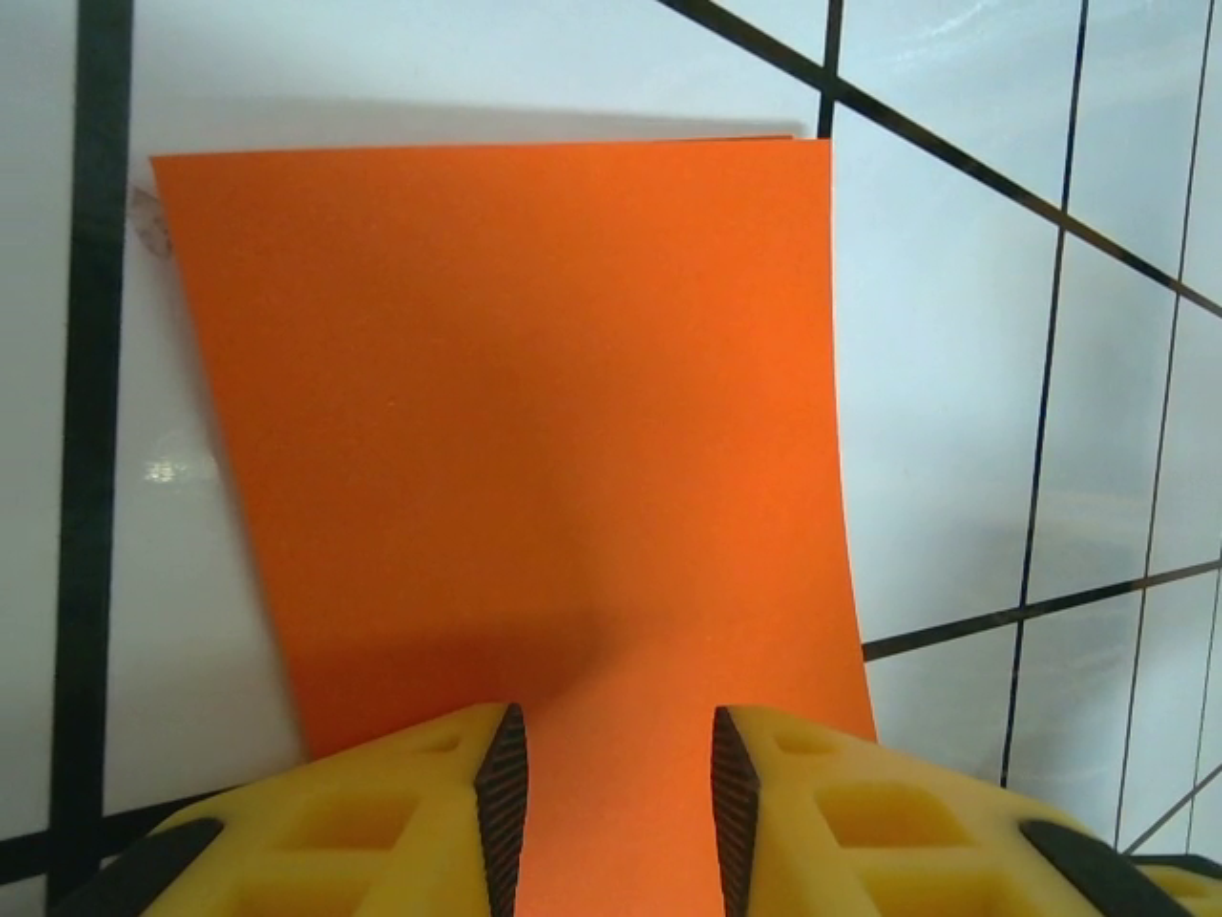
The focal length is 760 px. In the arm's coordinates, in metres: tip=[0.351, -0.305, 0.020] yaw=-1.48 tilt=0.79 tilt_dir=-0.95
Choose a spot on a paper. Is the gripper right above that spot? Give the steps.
Paper: pixel (518, 419)
Where the gripper would land: (567, 711)
Error right in the image ≈ -0.008 m
Error up in the image ≈ 0.039 m
Image right, in the arm's axes = (cos(yaw), sin(yaw)) = (cos(-1.48), sin(-1.48)) = (0.091, -0.996)
Image up, in the arm's axes = (-sin(yaw), cos(yaw)) = (0.996, 0.091)
Move = error right × image right + error up × image up = -0.008 × (0.091, -0.996) + 0.039 × (0.996, 0.091) = (0.038, 0.012) m
Goal = tip + move = (0.351, -0.305) + (0.038, 0.012) = (0.389, -0.293) m
Length of the move = √(0.038² + 0.012²) = 0.040 m
Lined up (within 0.02 m)? 0.040 ≥ 0.02, so no
